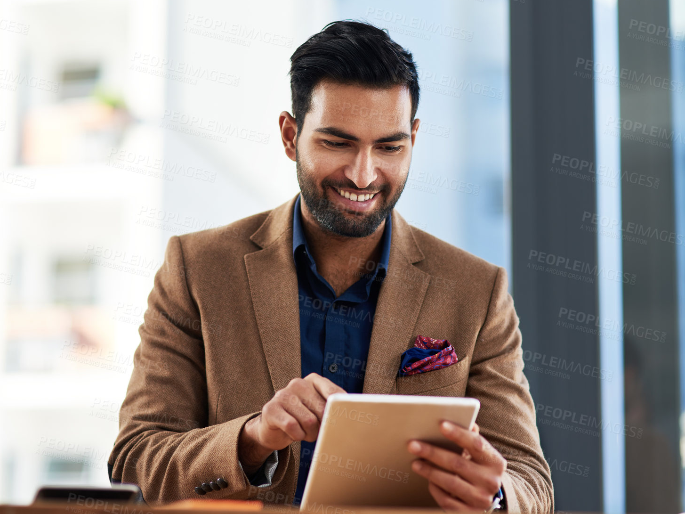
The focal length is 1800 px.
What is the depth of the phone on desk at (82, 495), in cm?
160.3
